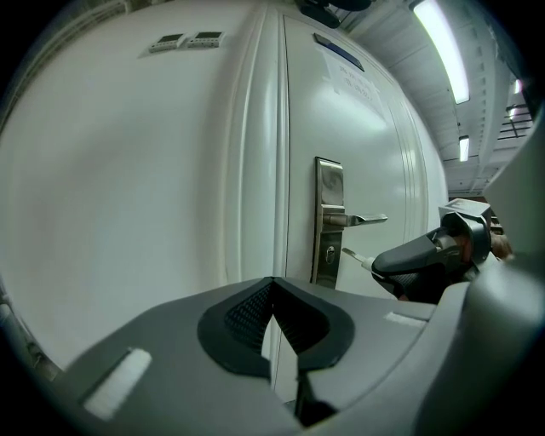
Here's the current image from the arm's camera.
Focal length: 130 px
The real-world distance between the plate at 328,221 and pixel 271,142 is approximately 181 millimetres.
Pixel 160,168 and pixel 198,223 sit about 106 millimetres from each other.
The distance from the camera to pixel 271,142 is 200 millimetres.
